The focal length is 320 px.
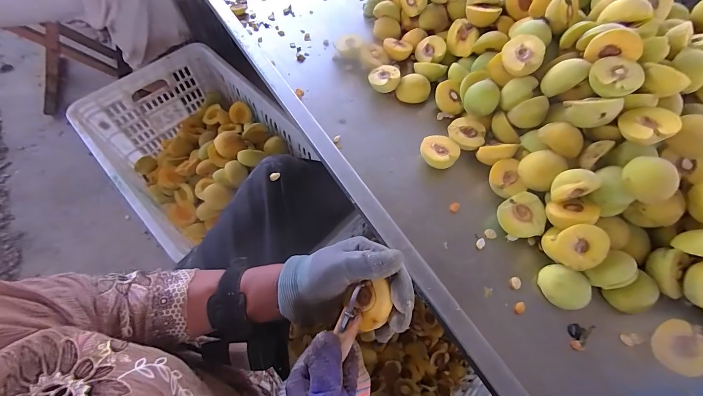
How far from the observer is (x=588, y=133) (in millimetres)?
470

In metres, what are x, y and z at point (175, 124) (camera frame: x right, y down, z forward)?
(-0.526, -0.221, 0.963)

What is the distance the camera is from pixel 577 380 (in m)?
0.387

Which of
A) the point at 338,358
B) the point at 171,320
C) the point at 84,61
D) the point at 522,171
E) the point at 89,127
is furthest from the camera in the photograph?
the point at 84,61

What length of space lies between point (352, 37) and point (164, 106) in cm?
59.0

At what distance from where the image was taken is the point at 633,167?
409 millimetres

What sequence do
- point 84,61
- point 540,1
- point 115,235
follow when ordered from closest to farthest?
point 540,1, point 115,235, point 84,61

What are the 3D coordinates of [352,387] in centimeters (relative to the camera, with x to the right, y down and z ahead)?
(0.1, 15.9, 27.0)

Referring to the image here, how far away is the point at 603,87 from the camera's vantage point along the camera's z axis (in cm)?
43.5

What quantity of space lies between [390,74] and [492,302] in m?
0.417

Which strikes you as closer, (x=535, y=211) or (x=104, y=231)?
(x=535, y=211)

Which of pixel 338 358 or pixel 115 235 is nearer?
pixel 338 358

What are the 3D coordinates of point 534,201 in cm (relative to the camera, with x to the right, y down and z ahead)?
(25.9, 0.5, 45.4)

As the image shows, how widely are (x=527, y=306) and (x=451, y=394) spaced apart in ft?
0.880

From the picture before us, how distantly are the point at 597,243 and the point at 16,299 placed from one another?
0.571 meters

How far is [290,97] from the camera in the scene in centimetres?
53.4

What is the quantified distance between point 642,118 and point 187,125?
3.421 ft

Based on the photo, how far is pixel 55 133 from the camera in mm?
1055

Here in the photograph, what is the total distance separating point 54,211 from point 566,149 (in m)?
1.283

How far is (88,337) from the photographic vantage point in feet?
0.795

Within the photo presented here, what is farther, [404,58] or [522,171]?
[404,58]

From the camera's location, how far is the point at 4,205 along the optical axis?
925 mm

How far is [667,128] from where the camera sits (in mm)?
402
